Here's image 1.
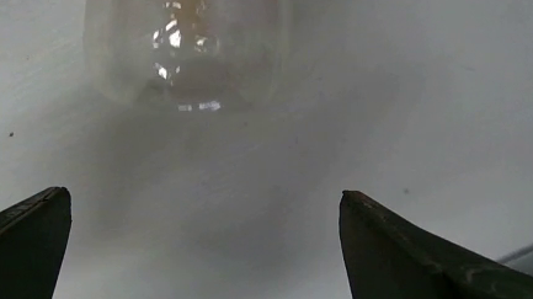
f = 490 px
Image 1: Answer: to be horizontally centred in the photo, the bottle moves right.
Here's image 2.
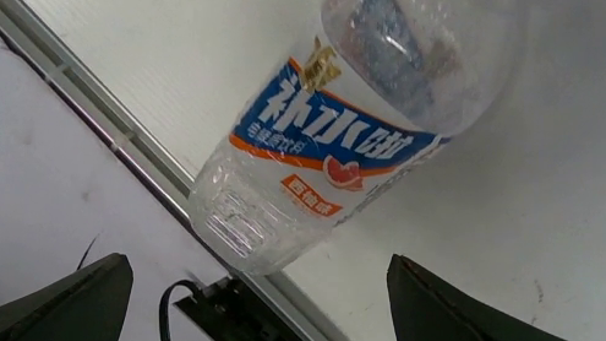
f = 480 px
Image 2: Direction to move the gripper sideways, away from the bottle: left.
